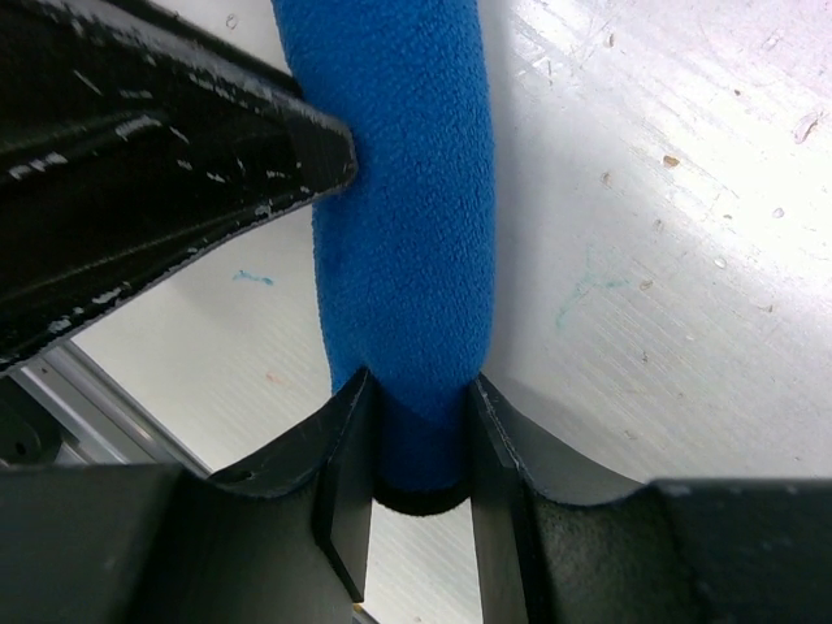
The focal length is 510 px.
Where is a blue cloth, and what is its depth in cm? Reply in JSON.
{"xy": [394, 68], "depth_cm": 11.1}
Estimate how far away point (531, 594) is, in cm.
6.4
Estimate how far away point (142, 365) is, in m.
0.20
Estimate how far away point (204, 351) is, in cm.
19.1
